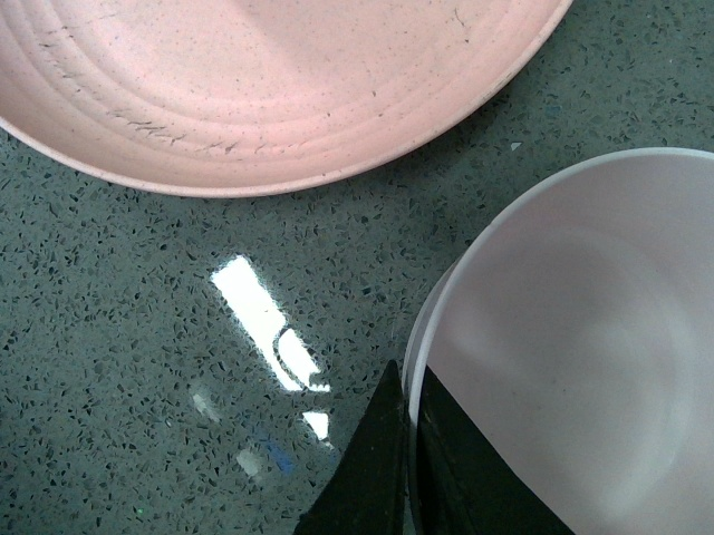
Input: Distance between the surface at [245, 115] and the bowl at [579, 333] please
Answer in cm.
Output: The distance is about 12.9 cm.
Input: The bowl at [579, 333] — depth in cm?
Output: The bowl at [579, 333] sits about 13.6 cm away.
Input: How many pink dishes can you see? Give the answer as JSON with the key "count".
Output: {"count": 1}
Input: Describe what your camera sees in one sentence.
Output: A dark gripper is at the rim of a whitish bowl on a shiny, speckled grey-green surface, with part of a pink dish at the top.
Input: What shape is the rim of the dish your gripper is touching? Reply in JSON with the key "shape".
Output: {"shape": "round"}
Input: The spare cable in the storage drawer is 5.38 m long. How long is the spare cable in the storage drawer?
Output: The spare cable is 5.38 m long.
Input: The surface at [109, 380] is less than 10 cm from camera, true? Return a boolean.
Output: false
